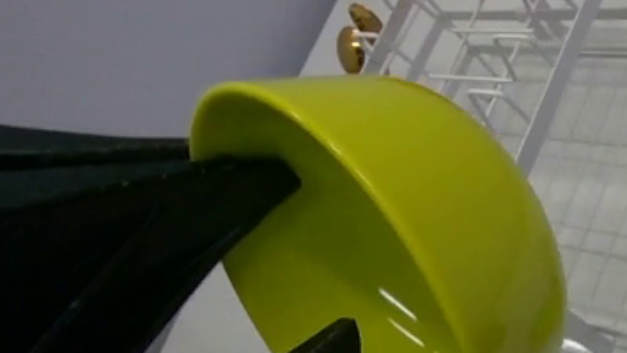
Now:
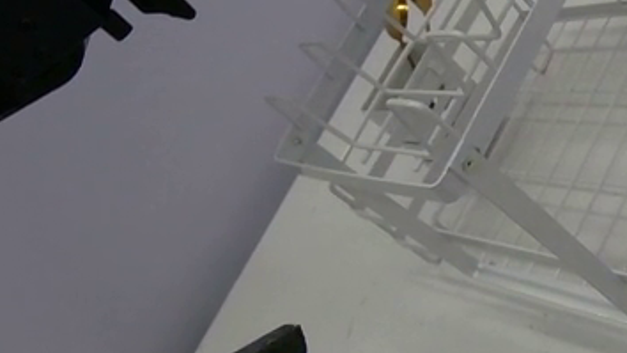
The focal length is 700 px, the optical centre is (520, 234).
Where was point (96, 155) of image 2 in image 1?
hidden
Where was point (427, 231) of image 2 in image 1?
hidden
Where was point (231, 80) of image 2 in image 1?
[173, 99]
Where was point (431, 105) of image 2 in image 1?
hidden
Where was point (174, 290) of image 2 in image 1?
hidden
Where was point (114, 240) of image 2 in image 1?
hidden
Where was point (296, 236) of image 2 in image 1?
hidden
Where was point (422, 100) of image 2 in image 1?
hidden
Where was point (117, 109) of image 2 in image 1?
hidden
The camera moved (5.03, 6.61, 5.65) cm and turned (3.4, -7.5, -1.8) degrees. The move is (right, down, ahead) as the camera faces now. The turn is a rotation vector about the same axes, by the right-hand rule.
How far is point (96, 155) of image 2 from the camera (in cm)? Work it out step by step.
Match in image 1: hidden, so can't triangulate
Depth by eye ≈ 77.6 cm
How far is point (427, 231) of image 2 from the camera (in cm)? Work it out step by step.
Match in image 1: hidden, so can't triangulate
Depth by eye ≈ 51.6 cm
